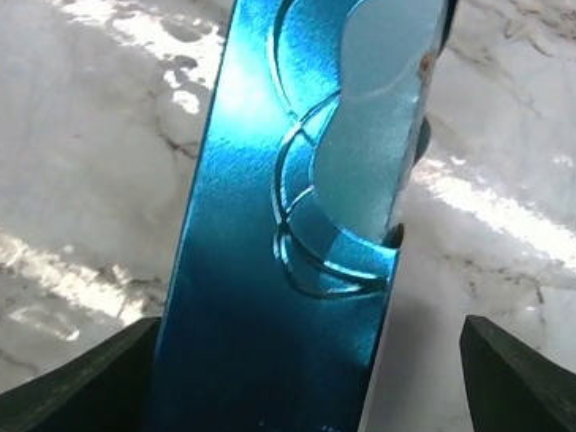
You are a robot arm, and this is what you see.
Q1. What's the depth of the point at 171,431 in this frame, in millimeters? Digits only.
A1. 114

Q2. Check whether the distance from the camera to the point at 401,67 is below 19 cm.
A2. yes

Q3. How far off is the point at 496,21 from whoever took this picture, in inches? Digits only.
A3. 6.3

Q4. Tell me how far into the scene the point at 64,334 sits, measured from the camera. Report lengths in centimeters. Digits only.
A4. 16.1

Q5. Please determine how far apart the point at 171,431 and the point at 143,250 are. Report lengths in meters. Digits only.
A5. 0.058

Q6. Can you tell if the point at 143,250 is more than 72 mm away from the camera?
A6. yes

